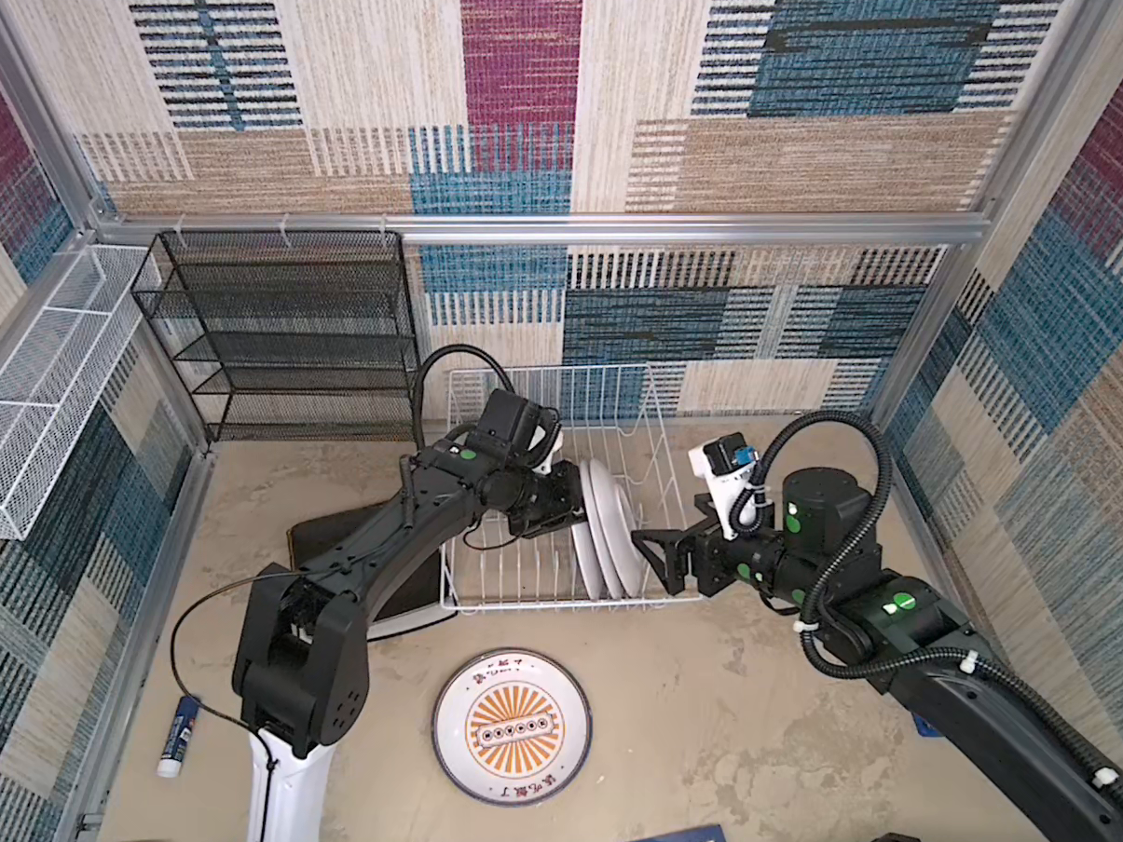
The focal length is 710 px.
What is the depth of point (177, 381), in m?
1.154
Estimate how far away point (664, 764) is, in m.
0.868
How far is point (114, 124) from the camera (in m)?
0.857
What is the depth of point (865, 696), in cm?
92.0
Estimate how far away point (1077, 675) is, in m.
0.839
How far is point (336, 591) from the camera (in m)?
0.543
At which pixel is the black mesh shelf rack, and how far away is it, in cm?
(251, 322), 109.7 cm
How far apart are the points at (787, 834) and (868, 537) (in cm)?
44.2
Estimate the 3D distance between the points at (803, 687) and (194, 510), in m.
0.958
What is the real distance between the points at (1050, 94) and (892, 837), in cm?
85.6
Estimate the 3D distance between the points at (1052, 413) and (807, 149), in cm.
44.6
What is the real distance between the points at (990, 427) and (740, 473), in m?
0.576
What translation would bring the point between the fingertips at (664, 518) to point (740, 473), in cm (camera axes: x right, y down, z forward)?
4.2, -4.4, -12.0
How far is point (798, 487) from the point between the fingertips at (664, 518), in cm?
19.7
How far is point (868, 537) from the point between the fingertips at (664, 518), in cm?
23.2
